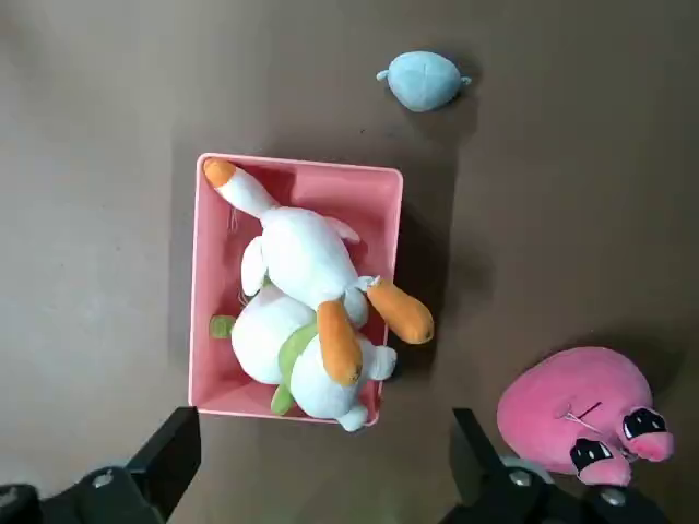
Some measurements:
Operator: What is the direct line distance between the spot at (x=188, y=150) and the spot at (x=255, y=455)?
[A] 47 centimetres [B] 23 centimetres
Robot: A
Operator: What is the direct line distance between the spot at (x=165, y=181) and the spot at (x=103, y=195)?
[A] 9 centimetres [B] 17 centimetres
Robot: A
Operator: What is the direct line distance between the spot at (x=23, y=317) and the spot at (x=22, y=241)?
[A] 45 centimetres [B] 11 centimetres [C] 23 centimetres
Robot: B
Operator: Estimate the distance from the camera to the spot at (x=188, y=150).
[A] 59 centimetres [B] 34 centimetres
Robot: A
